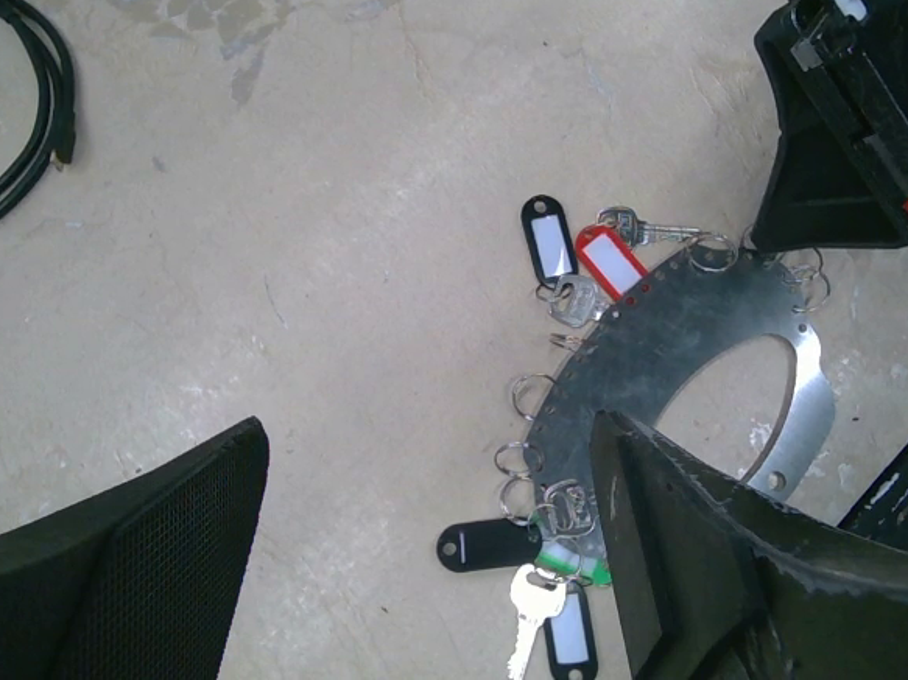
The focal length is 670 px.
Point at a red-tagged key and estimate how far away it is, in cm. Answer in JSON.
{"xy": [612, 266], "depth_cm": 33.4}
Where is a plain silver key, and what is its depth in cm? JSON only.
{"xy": [539, 598], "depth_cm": 30.8}
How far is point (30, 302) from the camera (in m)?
0.340
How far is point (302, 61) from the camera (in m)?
0.362
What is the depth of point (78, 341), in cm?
33.6
